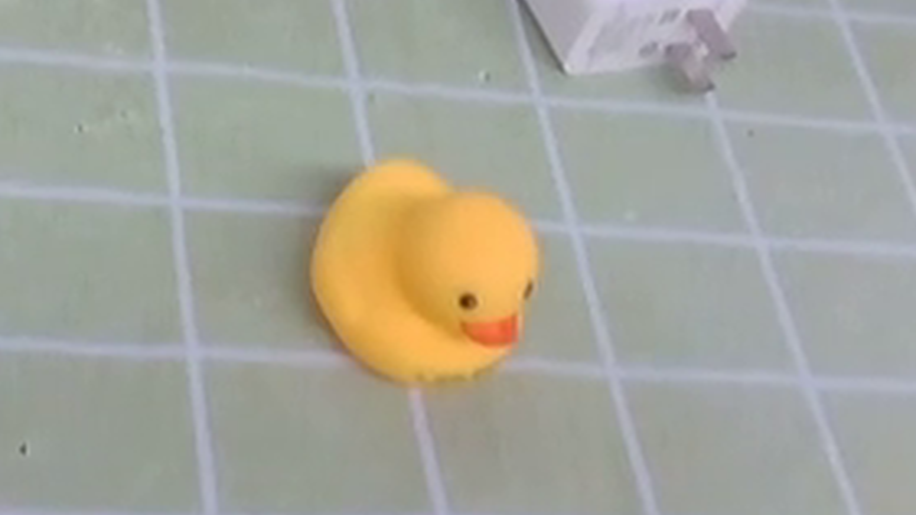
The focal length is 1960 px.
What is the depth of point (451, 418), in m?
0.42
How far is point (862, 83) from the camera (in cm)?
52.2
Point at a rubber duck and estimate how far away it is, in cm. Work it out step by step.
Location: (422, 265)
Opposite edges: (381, 372), (457, 191)
Span in the image = √((457 − 381)² + (372 − 191)²) = 196 px
Physical span ≈ 4.2 cm
Distance from the camera = focal length × physical span / span in the image = 1960 × 4.2 / 196 = 42.0 cm
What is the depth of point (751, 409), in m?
0.44
